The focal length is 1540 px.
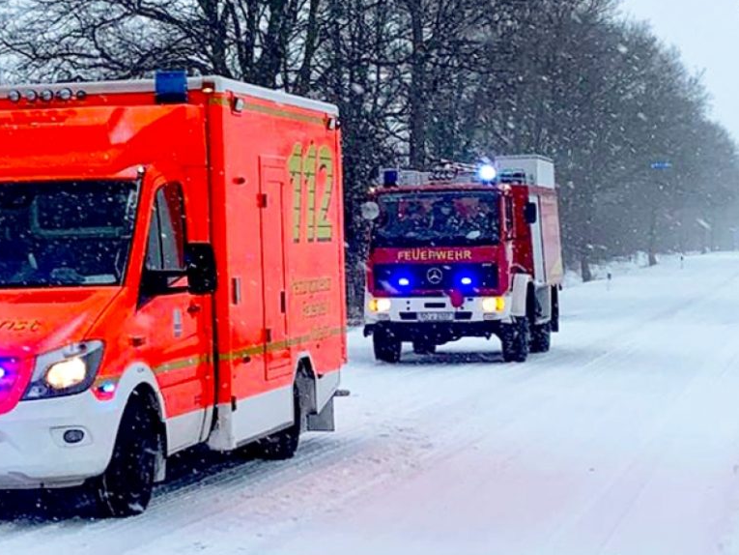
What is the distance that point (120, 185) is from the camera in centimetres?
1027

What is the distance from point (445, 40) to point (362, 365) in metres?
14.1

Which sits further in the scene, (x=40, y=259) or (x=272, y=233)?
(x=272, y=233)

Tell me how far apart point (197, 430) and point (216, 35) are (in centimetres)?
2196

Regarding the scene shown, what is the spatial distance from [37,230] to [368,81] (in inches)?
1002

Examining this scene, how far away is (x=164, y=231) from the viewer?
10468 mm

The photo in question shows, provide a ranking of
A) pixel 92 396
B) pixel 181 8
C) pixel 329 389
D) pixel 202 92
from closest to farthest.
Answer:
1. pixel 92 396
2. pixel 202 92
3. pixel 329 389
4. pixel 181 8

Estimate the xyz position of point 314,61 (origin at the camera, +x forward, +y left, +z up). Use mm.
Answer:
(33712, 1203, 4719)

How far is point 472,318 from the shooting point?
22.8 m

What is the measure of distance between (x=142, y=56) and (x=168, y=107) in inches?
814

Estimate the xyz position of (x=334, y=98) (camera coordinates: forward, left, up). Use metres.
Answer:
(33.36, 0.75, 3.88)

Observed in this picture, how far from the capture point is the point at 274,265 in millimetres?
12054

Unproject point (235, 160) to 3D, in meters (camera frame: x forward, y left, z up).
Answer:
(11.10, 0.97, 0.84)

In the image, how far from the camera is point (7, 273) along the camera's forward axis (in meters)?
9.98

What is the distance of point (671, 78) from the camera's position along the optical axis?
78.7 metres

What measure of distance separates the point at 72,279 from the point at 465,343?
19295mm

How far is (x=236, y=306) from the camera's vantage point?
36.5 feet

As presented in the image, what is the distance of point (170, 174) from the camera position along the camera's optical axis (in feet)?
35.0

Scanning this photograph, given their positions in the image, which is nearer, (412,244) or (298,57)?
(412,244)

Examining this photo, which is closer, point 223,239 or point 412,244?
point 223,239

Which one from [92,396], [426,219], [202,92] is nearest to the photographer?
[92,396]

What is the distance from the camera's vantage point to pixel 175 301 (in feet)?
34.0

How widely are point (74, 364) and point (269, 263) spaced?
9.76ft
